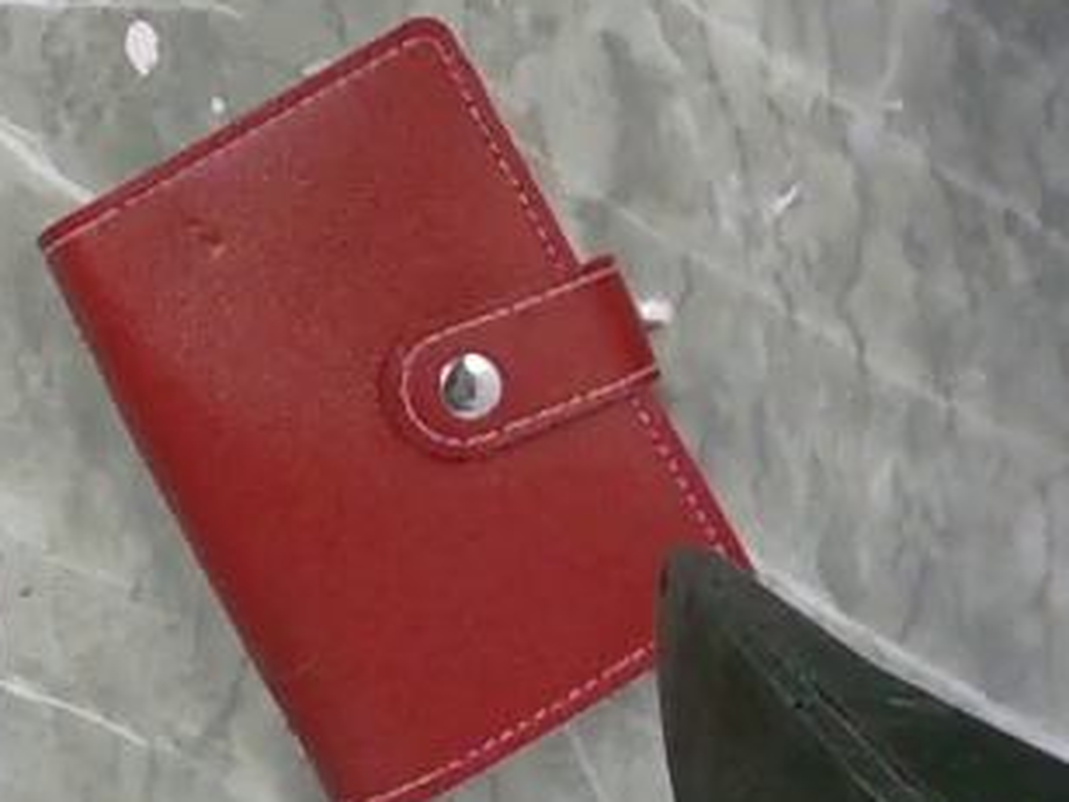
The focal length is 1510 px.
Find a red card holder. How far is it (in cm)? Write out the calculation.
Position in the image: (373, 352)
Opposite edges: (242, 120), (574, 714)
Apparent size = √((574 - 242)² + (714 - 120)²) = 680 px
Real size ≈ 10.4 cm
Distance from the camera = focal length · real size / apparent size = 1510 · 10.4 / 680 = 23.1 cm
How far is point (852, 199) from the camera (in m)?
0.255
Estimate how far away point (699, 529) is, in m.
0.235
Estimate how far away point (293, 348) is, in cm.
22.6
